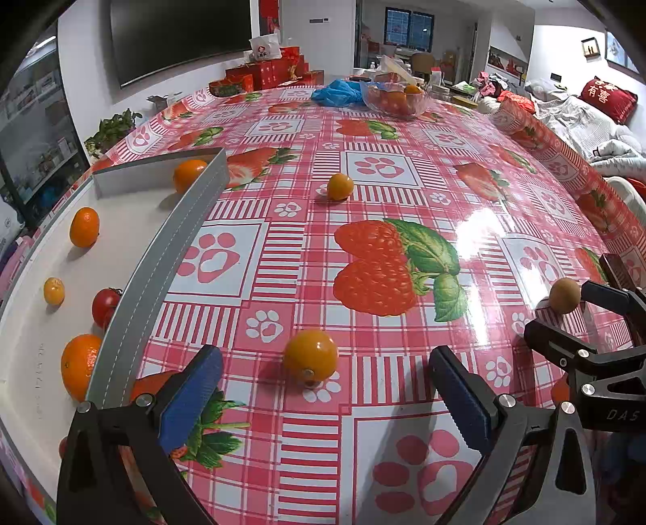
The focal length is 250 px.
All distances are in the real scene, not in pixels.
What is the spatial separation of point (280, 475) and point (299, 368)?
0.169ft

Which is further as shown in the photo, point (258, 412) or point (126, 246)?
point (126, 246)

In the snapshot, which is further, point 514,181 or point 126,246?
point 514,181

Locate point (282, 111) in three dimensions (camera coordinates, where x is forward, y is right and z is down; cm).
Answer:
(35.9, -7.4, -28.4)

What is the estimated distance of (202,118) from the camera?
0.377 metres

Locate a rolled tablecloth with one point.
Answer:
[537, 133]

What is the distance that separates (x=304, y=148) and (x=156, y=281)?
210mm

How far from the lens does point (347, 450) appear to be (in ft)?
0.290

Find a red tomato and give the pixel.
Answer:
(106, 308)

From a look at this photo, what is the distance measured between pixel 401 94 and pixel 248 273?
0.374 m

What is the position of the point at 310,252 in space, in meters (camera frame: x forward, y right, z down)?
(0.156, -0.010, -0.015)

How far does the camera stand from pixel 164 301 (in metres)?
0.133

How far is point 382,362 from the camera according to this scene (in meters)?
0.113

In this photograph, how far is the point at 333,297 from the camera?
0.136 meters

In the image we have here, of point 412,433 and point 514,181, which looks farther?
point 514,181

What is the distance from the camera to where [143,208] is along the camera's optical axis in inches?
7.41

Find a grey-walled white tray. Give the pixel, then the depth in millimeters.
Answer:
[162,250], 125 millimeters

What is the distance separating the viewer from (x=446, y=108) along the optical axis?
1.447ft

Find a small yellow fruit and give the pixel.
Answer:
[53, 291]

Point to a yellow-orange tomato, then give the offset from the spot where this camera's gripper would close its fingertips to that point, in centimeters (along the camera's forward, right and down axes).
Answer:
(311,355), offset (-3.5, -0.5, -0.3)

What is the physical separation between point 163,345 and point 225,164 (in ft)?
0.527

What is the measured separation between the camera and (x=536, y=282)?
0.142m

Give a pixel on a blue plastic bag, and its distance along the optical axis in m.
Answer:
(337,93), 0.367 m
